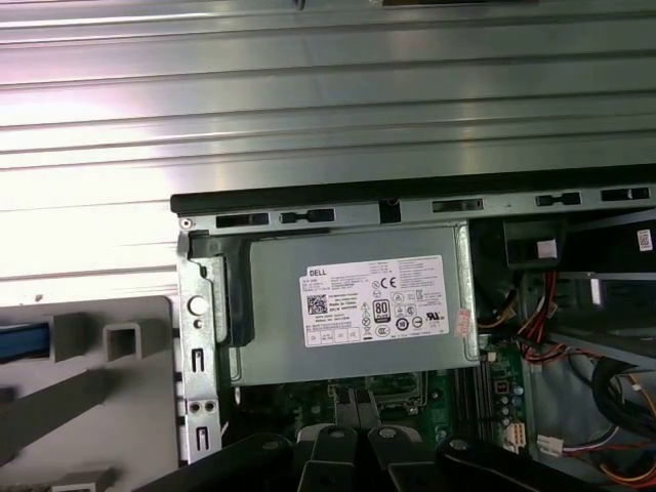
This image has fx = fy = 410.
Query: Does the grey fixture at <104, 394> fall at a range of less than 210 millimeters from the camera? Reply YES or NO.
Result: NO
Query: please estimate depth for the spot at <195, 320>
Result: 199 millimeters
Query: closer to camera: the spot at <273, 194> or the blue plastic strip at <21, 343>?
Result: the spot at <273, 194>
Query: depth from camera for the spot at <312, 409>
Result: 345 millimeters
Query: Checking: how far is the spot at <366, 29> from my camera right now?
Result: 388 millimeters
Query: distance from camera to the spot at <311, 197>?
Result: 208 millimeters
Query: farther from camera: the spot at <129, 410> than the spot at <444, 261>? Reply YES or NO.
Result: YES
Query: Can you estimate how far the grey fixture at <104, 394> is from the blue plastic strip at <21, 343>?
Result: 89 millimeters
